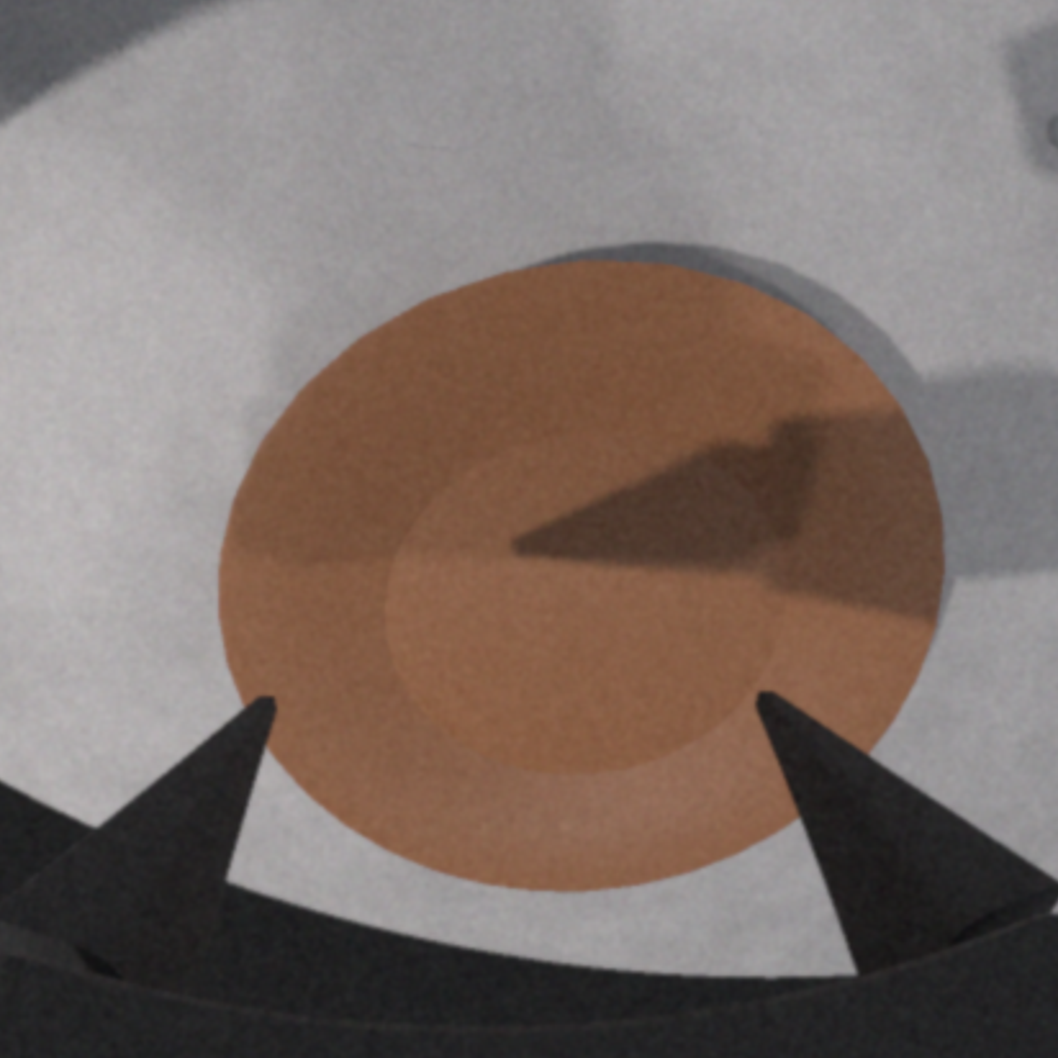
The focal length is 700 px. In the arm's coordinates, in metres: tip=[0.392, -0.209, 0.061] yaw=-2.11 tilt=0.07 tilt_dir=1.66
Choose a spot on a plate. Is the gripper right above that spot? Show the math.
Plate: at (579, 571)
Spot straight below the gripper: (522, 566)
Offset right in the picture: about 0.016 m
Offset up in the picture: about -0.002 m
Picture right, in the arm's axes = (cos(yaw), sin(yaw)) = (cos(-2.11), sin(-2.11)) = (-0.513, -0.858)
Picture up, in the arm's axes = (-sin(yaw), cos(yaw)) = (0.858, -0.513)
Move = offset right * picture right + offset up * picture up = 0.016 * (-0.513, -0.858) + (-0.002) * (0.858, -0.513) = (-0.010, -0.013) m
Goal = tip + move = (0.392, -0.209) + (-0.010, -0.013) = (0.382, -0.222) m
Distance to move = sqrt((-0.010)^2 + (-0.013)^2) = 0.016 m
Lined up (within 0.02 m)? 0.016 < 0.02, so yes
